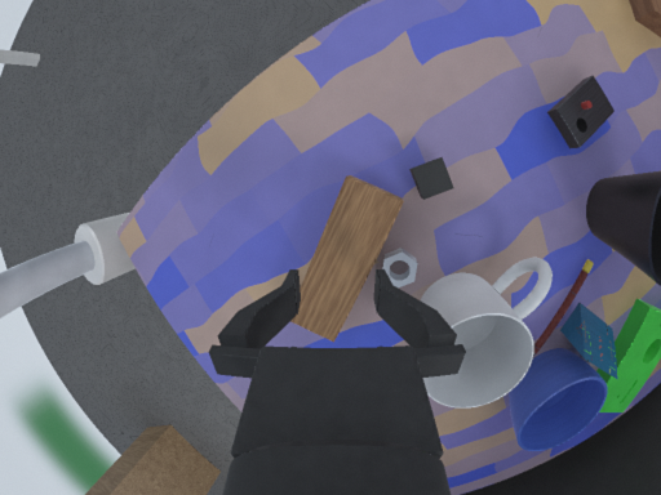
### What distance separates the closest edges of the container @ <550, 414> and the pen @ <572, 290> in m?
approximately 0.007m

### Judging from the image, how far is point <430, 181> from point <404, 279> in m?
approximately 0.076m

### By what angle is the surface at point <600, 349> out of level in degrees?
approximately 57°

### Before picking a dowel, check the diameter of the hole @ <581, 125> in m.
approximately 0.012m

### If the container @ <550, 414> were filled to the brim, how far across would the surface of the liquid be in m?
approximately 0.096m

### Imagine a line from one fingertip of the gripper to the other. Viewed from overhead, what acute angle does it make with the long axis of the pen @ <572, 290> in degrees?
approximately 67°

